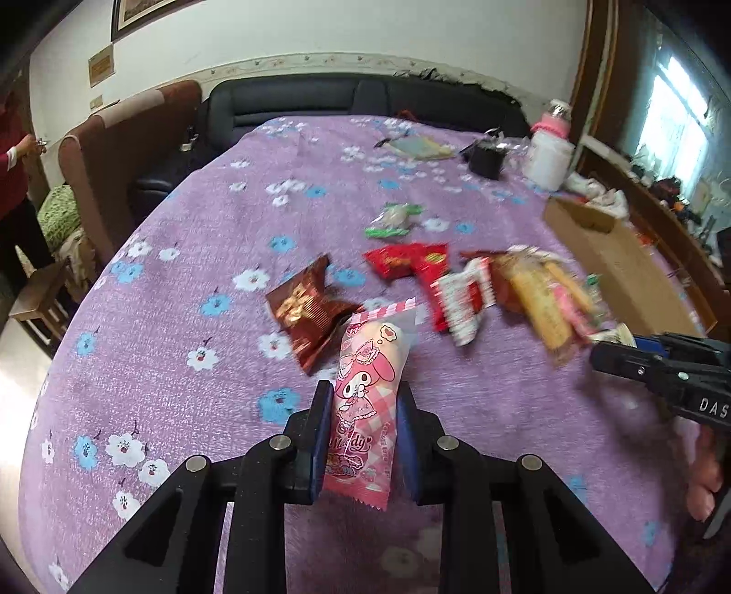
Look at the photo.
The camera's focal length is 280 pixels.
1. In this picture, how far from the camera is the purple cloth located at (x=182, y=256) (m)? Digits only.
0.207
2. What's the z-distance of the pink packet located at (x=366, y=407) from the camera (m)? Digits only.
0.103
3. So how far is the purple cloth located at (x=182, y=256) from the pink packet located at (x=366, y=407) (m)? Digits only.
0.208
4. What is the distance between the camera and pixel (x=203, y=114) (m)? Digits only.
1.075
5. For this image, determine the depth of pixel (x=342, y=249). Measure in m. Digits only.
0.232
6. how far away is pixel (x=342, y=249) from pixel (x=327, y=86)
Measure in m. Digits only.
1.374
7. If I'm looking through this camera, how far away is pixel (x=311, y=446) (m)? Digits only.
0.078
